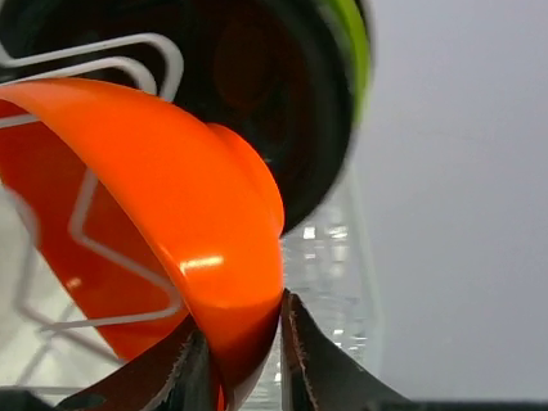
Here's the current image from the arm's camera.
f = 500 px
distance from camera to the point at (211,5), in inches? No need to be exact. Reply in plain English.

The point at (211,5) lies at roughly 8 inches from the camera.

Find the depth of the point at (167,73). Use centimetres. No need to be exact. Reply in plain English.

The point at (167,73) lies at roughly 19 centimetres from the camera.

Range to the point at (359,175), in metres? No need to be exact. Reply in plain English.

Measured from the camera, the point at (359,175) is 0.54 metres away.

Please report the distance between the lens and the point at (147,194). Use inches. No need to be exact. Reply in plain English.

The camera sees the point at (147,194) at a depth of 4 inches.

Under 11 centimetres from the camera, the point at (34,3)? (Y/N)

N

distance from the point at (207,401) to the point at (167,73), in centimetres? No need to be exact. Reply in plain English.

The straight-line distance between the point at (207,401) and the point at (167,73) is 13 centimetres.

